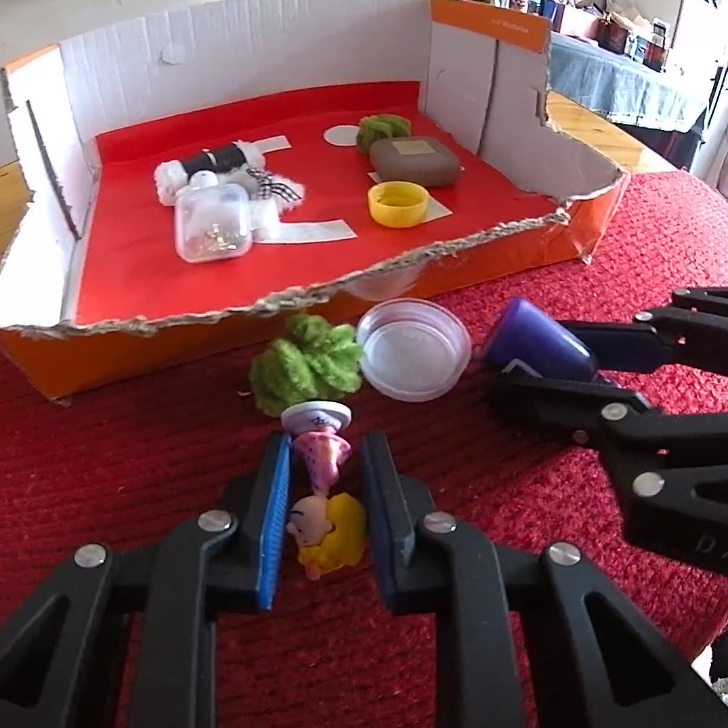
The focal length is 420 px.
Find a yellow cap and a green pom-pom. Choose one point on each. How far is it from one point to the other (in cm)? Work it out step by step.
Yellow cap: at (397, 203), depth: about 21.0 cm
Green pom-pom: at (307, 368), depth: about 12.3 cm
Offset across the image: about 9.2 cm
Depth offset = 21.0 - 12.3 = 8.7 cm
Total distance = sqrt(offset across the image^2 + depth offset^2) = sqrt(9.2^2 + 8.7^2) = 12.7 cm
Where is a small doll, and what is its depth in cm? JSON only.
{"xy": [325, 513], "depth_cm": 10.7}
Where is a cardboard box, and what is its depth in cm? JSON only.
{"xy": [216, 45], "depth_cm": 22.9}
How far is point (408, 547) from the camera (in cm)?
7.4
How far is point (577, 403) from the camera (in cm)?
10.5
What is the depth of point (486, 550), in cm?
6.9
